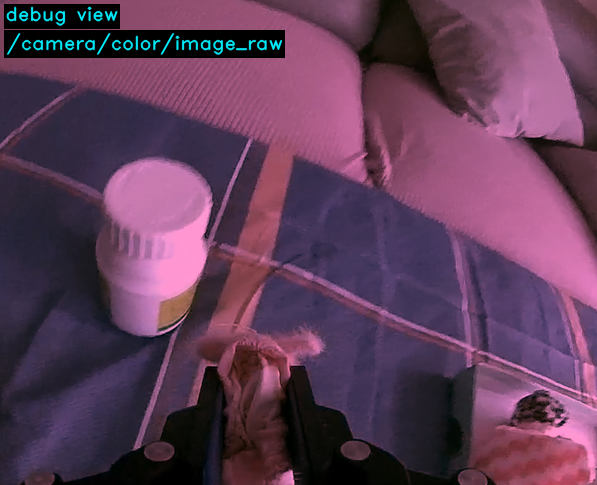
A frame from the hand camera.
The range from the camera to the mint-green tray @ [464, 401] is 25.3cm.
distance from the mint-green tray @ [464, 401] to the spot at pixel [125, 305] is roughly 24.1cm
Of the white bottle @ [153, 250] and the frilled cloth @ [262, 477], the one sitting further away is the white bottle.
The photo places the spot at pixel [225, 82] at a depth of 45.0cm.
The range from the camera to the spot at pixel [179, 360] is 21.5cm.
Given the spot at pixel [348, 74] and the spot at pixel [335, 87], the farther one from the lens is the spot at pixel [348, 74].
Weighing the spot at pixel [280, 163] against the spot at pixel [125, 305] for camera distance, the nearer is the spot at pixel [125, 305].
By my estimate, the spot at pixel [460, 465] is 21.8cm from the camera.
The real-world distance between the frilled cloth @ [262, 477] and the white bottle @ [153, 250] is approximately 10.6cm.
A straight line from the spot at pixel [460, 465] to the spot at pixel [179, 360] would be 20.3cm long.
